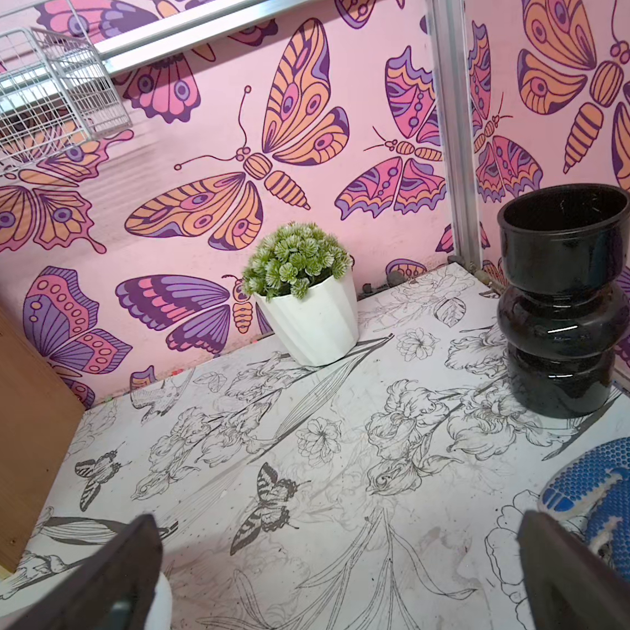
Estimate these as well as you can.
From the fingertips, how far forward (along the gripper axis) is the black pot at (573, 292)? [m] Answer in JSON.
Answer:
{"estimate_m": 0.210}
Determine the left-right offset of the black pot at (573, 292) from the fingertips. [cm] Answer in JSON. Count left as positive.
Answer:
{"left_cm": -18.0}
